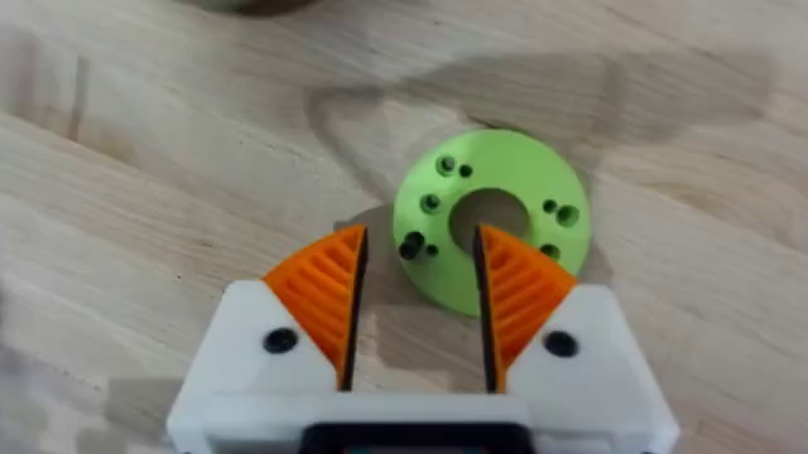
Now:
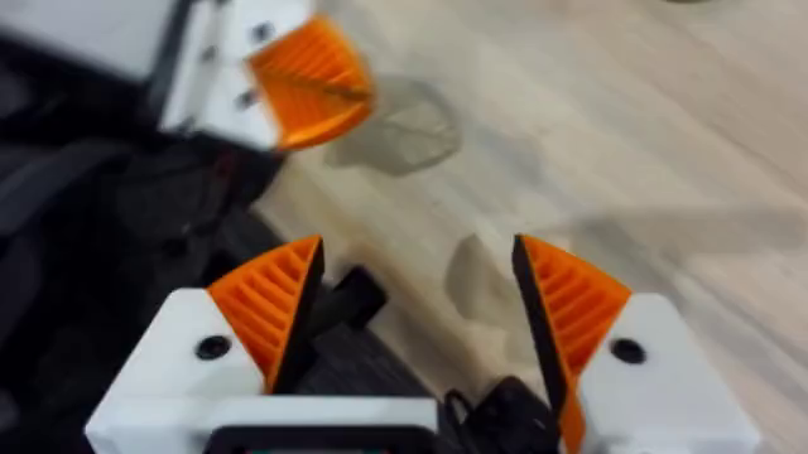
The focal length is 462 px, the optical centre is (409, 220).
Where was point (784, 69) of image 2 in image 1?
[669, 373]
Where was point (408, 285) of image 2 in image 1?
out of view
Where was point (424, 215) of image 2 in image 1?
out of view
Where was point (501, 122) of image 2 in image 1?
out of view
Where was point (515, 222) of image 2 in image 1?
out of view
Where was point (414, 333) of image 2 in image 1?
out of view
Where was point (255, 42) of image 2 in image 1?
out of view
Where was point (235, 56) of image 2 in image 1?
out of view
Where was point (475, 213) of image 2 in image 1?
out of view
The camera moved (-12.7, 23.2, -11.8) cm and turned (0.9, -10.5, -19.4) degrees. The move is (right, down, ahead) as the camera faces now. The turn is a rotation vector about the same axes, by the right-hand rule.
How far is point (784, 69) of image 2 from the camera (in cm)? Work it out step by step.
In image 1: (669, 373)
Lens distortion: small
With the camera's turn undone = (669, 373) rotated by (-0.9, 10.5, 19.4) degrees = (715, 503)
Shift in y = 503 − 69 = 434 px
Pixels from centre = 503 − 220 = 283 px
Depth = (focal length × move down − pixels from centre × move ahead) ÷ shift = (462 × 23.2 − 283 × (-11.8)) ÷ 434 = (10718.4 − (-3339.4)) ÷ 434 = 14057.8 ÷ 434 = 32.4 cm
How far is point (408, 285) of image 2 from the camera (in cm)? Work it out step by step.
In image 1: out of view, so can't triangulate
Estimated depth ≈ 43.3 cm
